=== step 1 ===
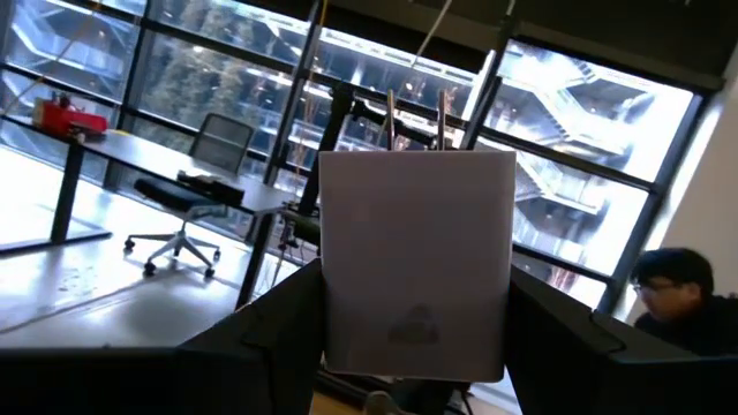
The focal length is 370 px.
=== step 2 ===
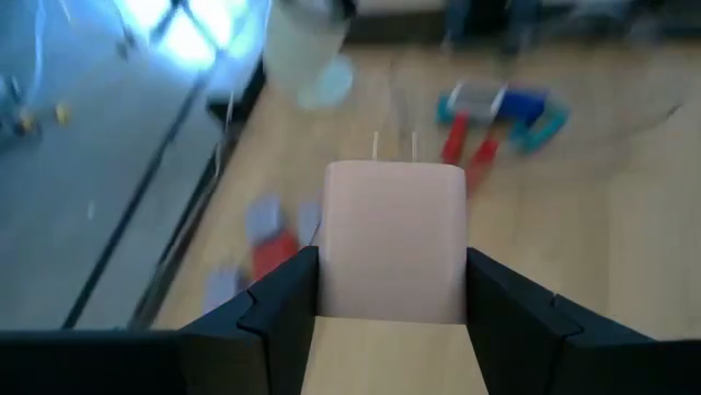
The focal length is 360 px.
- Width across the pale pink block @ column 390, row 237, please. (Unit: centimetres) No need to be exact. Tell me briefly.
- Close to 4 cm.
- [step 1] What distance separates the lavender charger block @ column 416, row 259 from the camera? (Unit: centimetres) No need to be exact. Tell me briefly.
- Roughly 9 cm from the viewpoint.
